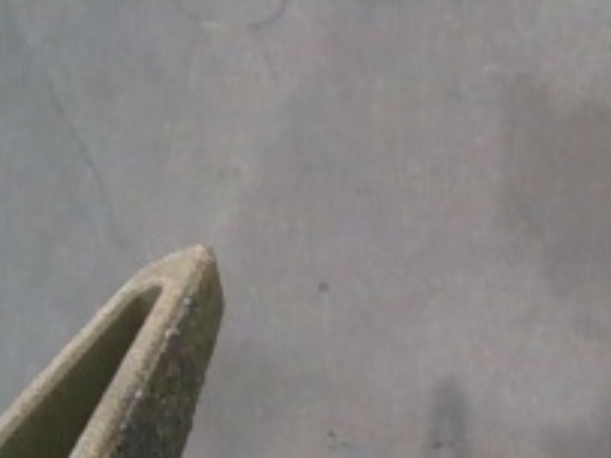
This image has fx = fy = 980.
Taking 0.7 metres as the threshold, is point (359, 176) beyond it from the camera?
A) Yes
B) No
B
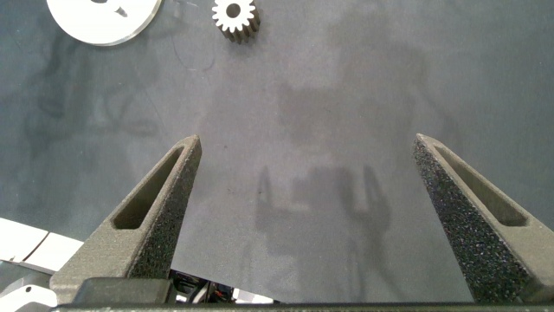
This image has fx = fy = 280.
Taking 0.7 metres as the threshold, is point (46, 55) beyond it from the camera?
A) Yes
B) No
B
